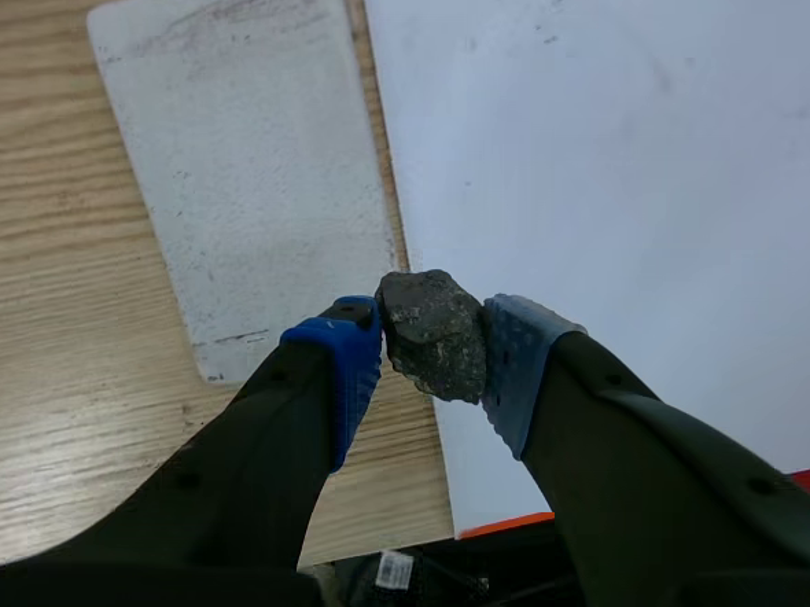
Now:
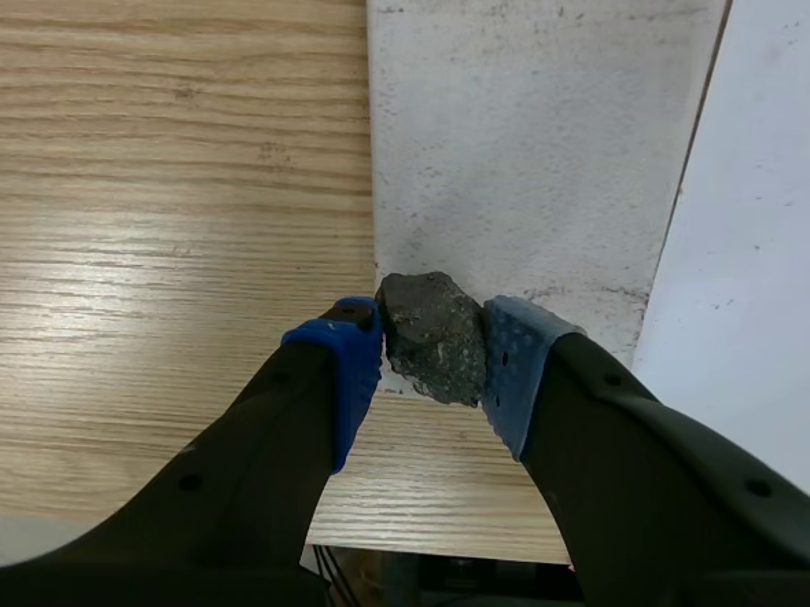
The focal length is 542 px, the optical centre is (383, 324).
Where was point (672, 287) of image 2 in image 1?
[422, 235]
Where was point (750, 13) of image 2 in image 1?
[383, 20]
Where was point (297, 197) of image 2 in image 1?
[98, 231]
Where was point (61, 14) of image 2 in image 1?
out of view
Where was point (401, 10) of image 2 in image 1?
[119, 59]
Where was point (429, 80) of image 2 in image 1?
[156, 104]
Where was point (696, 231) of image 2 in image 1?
[420, 184]
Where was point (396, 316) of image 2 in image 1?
moved
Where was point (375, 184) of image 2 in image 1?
[143, 195]
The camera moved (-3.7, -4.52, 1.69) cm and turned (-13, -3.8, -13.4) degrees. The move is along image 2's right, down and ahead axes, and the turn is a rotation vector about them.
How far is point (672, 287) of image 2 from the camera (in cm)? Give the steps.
Match in image 1: (422, 235)
Lens distortion: small
With the camera's turn undone = (422, 235) rotated by (13, 3.8, 13.4) degrees = (498, 118)
Shift in x = 498 − 672 = -174 px
Pixels from centre = 498 − 383 = 115 px
Depth = (focal length × move right − pixels from centre × move ahead) ÷ shift = (542 × (-3.7) − 115 × 1.69) ÷ (-174) = (-2005.4 − 194.35) ÷ (-174) = -2199.75 ÷ (-174) = 12.6 cm
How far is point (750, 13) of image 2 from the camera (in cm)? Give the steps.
Match in image 1: (383, 20)
Lens distortion: small
With the camera's turn undone = (383, 20) rotated by (13, 3.8, 13.4) degrees = (522, -156)
Shift in x = 522 − 750 = -228 px
Pixels from centre = 522 − 383 = 139 px
Depth = (focal length × move right − pixels from centre × move ahead) ÷ shift = (542 × (-3.7) − 139 × 1.69) ÷ (-228) = (-2005.4 − 234.91) ÷ (-228) = -2240.31 ÷ (-228) = 9.8 cm
